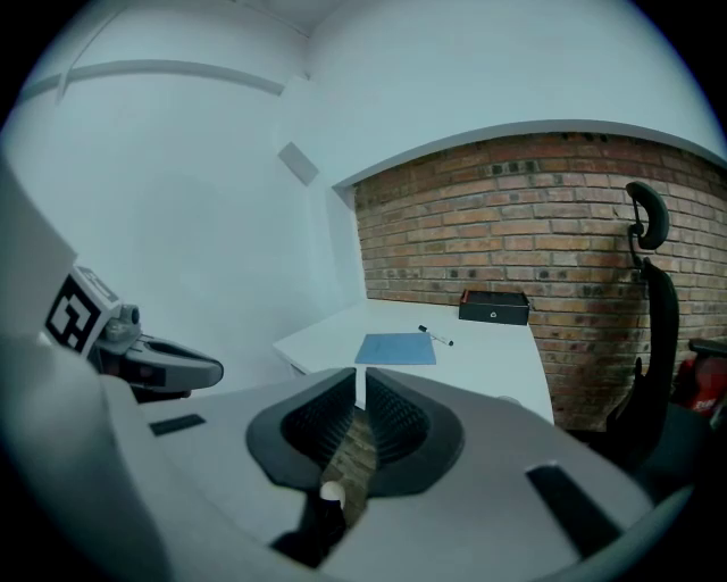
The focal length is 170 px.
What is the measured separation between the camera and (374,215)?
89.5cm

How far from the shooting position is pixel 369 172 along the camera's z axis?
73.3 centimetres

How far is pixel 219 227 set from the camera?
0.580 metres

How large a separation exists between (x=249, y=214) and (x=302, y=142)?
1.486 ft

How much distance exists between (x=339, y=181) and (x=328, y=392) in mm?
940

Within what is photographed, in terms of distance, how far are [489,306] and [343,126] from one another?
1026 mm

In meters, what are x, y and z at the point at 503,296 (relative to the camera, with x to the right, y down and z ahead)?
(0.539, 0.035, 0.546)

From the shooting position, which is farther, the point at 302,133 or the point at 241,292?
the point at 302,133

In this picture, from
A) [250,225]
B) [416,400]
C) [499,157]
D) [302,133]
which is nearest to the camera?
[416,400]

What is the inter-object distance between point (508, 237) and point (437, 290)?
37.6cm

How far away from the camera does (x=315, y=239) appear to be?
36.05 inches

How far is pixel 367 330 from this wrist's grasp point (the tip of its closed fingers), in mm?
533

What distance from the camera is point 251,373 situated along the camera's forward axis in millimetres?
678

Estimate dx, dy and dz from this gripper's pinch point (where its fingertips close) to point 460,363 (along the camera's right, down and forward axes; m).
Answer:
(0.247, 0.133, 0.259)

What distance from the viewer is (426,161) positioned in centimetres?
65.2

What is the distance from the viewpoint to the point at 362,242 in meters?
0.984

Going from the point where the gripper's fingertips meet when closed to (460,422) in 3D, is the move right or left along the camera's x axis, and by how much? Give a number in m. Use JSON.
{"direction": "right", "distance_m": 0.041}

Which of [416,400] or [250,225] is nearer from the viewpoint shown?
[416,400]

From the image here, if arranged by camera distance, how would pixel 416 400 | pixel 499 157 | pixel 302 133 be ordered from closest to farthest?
pixel 416 400, pixel 499 157, pixel 302 133

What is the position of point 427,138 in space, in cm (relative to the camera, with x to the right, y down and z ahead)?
(24.3, -55.0, 49.6)

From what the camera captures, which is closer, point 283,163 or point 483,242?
point 483,242

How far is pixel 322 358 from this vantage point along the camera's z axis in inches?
18.93

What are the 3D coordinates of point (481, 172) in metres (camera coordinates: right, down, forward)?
(0.476, -0.458, 0.531)

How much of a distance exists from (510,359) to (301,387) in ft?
1.577

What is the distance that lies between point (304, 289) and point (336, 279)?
0.182m

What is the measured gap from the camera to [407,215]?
781mm

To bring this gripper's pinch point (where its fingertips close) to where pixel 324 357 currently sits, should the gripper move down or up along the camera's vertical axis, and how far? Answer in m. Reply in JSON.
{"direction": "down", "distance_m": 0.157}
